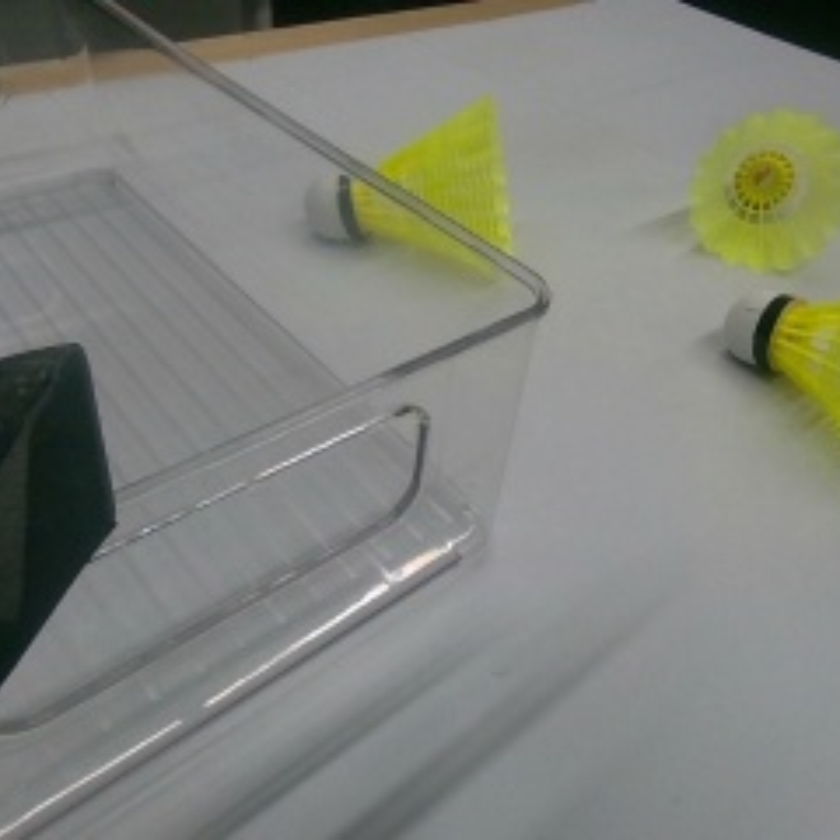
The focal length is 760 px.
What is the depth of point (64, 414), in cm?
7.7
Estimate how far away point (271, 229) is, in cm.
23.4
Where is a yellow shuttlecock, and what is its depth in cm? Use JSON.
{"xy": [775, 173], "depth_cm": 31.5}
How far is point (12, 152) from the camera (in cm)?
30.0
